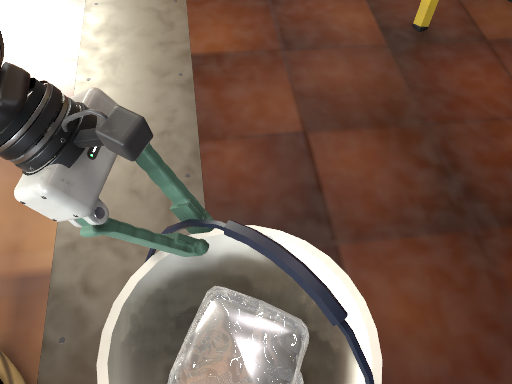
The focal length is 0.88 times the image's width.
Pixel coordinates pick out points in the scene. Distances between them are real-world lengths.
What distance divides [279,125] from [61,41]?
1.937 feet

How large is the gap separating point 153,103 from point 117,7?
15.02 inches

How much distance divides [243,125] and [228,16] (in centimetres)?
39.7

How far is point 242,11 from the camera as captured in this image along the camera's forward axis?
1.222m

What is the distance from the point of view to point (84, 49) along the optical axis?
1097 millimetres

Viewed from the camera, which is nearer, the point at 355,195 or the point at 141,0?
the point at 355,195

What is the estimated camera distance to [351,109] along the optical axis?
102.7 cm

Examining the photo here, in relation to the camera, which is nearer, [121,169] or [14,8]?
[121,169]

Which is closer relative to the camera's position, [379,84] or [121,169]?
[121,169]

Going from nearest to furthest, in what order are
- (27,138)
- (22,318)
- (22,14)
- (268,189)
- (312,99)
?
(27,138)
(22,318)
(268,189)
(312,99)
(22,14)

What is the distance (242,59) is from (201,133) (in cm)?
26.2

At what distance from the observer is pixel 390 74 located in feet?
3.622

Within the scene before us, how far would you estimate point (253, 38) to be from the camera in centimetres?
115.7

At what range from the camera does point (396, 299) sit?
769mm

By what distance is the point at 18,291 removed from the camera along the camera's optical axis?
743mm

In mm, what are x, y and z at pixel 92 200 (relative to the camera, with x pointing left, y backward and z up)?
(121, -335, -6)

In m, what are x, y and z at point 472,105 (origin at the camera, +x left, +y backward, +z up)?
(-0.507, -1.055, 0.202)

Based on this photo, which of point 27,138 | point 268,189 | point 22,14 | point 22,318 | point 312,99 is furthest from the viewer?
point 22,14

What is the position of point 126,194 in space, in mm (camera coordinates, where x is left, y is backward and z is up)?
(247, -862, -5)

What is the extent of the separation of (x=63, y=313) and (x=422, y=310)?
591 mm

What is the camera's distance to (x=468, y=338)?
2.415ft

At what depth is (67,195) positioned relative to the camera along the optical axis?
1.048ft

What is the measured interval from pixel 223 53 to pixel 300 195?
17.85 inches
